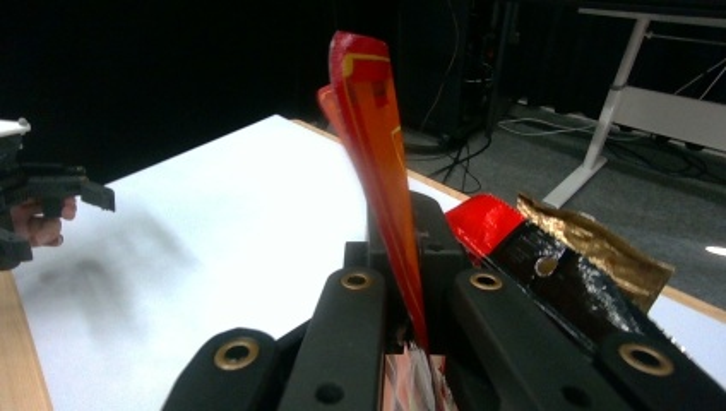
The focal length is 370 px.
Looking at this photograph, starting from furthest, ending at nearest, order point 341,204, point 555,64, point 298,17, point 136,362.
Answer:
1. point 555,64
2. point 298,17
3. point 341,204
4. point 136,362

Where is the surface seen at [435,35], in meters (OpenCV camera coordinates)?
(0.289, -0.665, 1.454)

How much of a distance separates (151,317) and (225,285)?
0.271 feet

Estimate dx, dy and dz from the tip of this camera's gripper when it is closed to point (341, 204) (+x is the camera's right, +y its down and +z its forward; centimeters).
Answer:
(-3.9, -0.7, 43.8)

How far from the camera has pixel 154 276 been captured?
1.497ft

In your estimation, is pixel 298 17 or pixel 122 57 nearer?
pixel 122 57

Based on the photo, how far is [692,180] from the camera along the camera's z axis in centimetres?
157.0

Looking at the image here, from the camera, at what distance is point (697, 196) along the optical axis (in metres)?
1.492

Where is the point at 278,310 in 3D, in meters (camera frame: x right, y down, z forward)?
(-0.092, 0.116, 0.407)

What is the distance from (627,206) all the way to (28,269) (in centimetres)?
178.8

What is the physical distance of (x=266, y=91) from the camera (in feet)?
4.872

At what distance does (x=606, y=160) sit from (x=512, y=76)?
0.717m

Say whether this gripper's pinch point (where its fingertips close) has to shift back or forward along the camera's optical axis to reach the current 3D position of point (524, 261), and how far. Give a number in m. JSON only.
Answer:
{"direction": "forward", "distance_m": 0.070}

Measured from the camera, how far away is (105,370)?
36.3cm

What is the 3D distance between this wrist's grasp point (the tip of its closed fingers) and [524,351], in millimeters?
62

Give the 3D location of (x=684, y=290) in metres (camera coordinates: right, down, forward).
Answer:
(1.010, 0.268, 1.160)

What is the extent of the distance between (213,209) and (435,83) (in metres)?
1.286

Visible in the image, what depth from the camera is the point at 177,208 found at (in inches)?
22.18

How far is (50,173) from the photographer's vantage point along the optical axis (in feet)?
1.295

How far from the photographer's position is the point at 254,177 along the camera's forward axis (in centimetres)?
62.0

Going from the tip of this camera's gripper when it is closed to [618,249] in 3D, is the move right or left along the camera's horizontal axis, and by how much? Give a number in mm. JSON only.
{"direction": "right", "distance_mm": 137}

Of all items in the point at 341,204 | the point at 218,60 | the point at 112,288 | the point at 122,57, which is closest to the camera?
the point at 112,288

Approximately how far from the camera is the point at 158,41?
3.587 ft

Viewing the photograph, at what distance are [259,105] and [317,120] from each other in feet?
1.100

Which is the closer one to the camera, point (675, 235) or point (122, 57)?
point (122, 57)

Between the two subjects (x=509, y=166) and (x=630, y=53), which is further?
(x=509, y=166)

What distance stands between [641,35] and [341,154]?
4.189 feet
